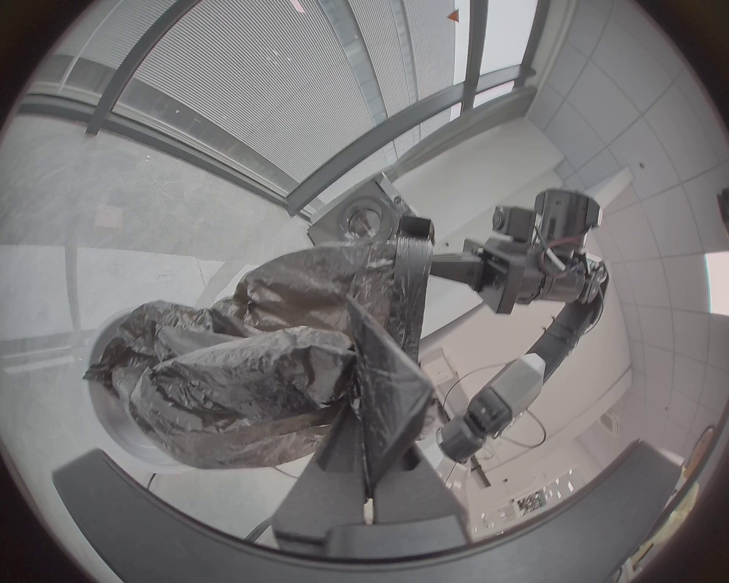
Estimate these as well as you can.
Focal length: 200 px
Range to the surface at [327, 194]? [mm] 1641 mm
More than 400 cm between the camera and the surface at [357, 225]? no
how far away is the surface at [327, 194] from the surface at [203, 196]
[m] 1.115 m
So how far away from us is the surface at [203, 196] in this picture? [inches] 27.7 in
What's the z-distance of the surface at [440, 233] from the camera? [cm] 189.1 cm
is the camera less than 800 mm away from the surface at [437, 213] no
